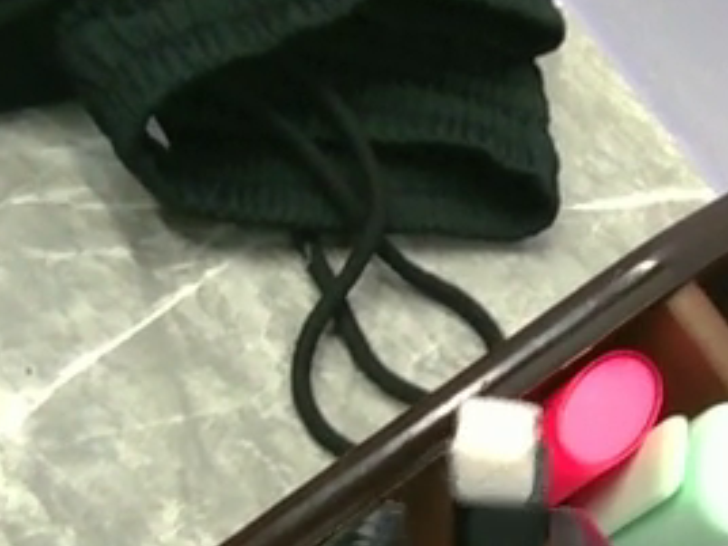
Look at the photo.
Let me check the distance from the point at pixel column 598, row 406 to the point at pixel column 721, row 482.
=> 25 millimeters.
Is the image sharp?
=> No, it's somewhat blurry
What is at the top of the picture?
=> dark green ribbed fabric
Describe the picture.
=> A dark green ribbed fabric item with a looping cord lies on a grey marble-patterned surface, beside a dark-edged container holding pink, white and pale green objects.
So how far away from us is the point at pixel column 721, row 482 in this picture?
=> 158 millimeters.
